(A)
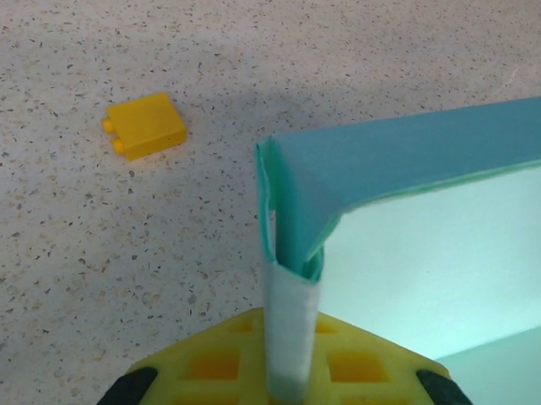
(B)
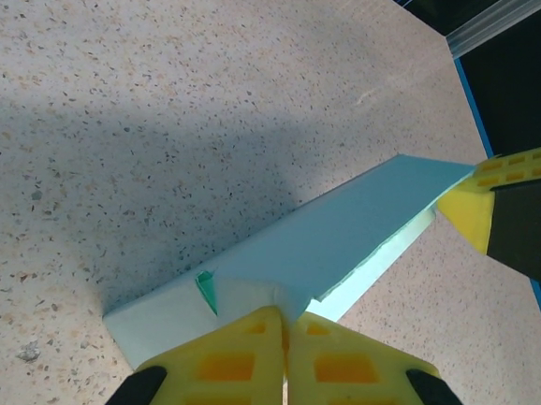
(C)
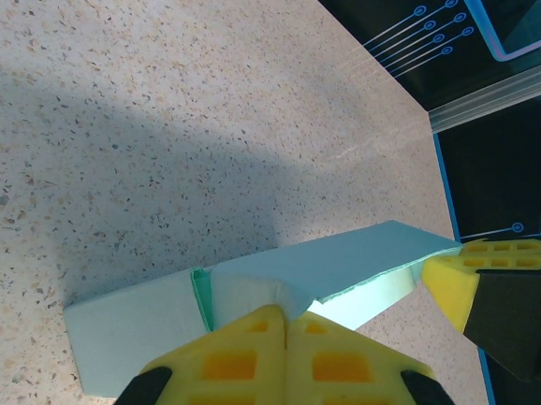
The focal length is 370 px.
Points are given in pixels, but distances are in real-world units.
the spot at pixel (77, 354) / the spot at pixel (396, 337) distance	326 mm
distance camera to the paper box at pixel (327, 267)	124 mm
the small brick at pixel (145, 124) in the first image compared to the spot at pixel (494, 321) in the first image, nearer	the spot at pixel (494, 321) in the first image
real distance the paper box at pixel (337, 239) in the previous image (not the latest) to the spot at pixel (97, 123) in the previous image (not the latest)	161 mm
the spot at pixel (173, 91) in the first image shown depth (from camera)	255 mm
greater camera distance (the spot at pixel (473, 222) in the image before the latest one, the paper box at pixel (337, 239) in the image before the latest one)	the spot at pixel (473, 222) in the image before the latest one
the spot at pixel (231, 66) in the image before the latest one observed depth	290 mm
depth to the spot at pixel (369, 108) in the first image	296 mm
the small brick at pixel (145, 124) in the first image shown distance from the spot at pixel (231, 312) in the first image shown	122 mm
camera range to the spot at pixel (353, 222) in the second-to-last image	130 mm
